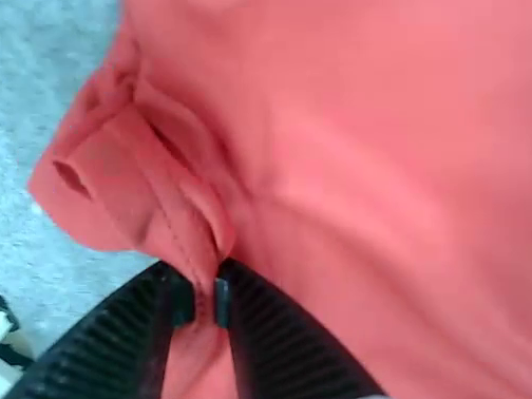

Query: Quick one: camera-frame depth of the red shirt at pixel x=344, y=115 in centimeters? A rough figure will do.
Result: 13
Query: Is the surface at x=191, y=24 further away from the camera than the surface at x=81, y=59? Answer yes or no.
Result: no
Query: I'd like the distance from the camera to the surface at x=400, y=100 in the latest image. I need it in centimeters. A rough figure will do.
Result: 12
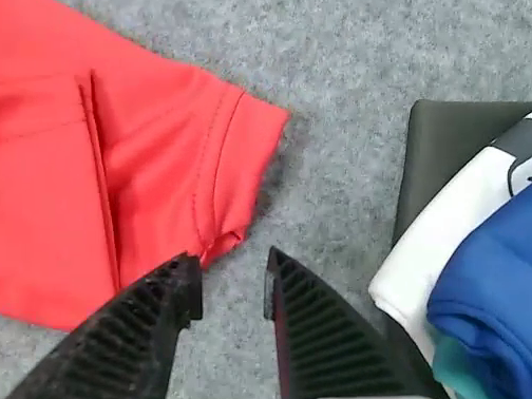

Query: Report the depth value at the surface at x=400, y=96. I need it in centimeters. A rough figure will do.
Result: 22
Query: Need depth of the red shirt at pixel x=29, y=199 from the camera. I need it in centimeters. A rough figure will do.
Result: 17
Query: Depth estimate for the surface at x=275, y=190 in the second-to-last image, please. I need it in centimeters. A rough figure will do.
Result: 14
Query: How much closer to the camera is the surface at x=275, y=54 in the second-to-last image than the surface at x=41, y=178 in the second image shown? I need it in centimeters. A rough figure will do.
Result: 5
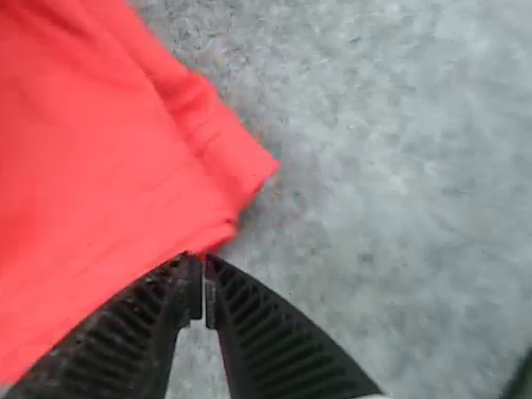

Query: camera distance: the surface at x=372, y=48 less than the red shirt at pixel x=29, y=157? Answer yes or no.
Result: no
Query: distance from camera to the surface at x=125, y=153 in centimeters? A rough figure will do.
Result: 16
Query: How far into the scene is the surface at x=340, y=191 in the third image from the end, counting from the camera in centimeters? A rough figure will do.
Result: 14
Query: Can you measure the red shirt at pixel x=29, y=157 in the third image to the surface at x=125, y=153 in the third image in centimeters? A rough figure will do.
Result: 3
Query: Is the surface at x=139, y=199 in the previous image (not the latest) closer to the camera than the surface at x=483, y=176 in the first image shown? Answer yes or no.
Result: no
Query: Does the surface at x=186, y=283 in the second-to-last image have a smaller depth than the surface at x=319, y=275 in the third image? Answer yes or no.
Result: yes
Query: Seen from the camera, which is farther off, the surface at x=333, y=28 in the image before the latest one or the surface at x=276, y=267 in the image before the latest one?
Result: surface at x=333, y=28 in the image before the latest one
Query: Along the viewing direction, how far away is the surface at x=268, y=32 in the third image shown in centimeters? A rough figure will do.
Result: 17
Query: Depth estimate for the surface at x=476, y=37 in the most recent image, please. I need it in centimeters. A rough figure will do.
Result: 19
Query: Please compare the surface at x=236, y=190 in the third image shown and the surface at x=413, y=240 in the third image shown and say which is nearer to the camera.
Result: surface at x=236, y=190 in the third image shown
